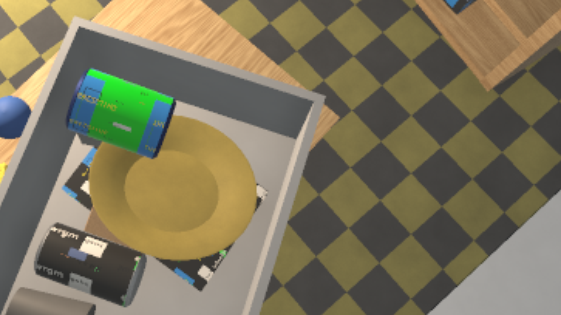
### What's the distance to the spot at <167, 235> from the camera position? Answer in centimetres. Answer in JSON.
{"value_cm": 77.3}

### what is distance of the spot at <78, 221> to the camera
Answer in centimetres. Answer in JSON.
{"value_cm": 88.7}

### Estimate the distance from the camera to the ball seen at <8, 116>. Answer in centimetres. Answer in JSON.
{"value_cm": 85.5}

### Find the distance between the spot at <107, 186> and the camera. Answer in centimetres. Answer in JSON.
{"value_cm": 78.0}

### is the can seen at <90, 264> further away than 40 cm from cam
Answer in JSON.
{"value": true}

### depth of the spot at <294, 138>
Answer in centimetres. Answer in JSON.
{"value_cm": 93.6}

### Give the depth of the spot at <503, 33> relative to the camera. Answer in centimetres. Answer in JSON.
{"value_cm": 98.8}

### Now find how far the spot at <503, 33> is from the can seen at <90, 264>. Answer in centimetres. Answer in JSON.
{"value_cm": 62.6}

